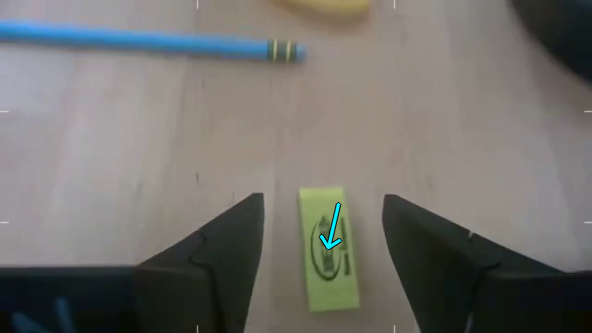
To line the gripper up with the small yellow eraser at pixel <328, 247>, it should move 0 cm to the right and 2 cm down.
